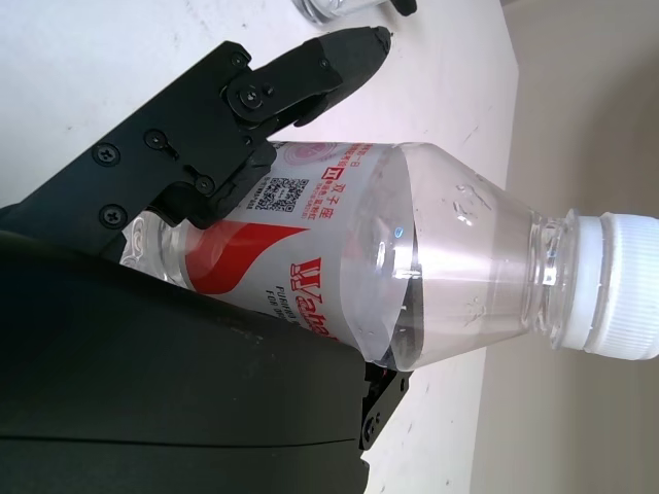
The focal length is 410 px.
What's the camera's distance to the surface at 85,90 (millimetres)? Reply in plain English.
The surface at 85,90 sits 167 millimeters from the camera.
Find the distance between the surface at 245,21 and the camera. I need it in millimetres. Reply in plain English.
Measured from the camera, the surface at 245,21 is 240 millimeters away.
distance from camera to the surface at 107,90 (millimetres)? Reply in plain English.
The estimated depth of the surface at 107,90 from the camera is 174 millimeters.
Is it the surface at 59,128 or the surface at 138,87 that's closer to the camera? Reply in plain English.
Comparing the surface at 59,128 and the surface at 138,87, the smaller distance from the camera belongs to the surface at 59,128.
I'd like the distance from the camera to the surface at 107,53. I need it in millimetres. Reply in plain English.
In camera coordinates, the surface at 107,53 has a depth of 174 millimeters.
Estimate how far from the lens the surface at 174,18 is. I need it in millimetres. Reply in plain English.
Seen from the camera, the surface at 174,18 lies at a depth of 201 millimeters.
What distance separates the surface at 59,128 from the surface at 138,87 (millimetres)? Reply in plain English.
The surface at 59,128 and the surface at 138,87 are 42 millimeters apart.
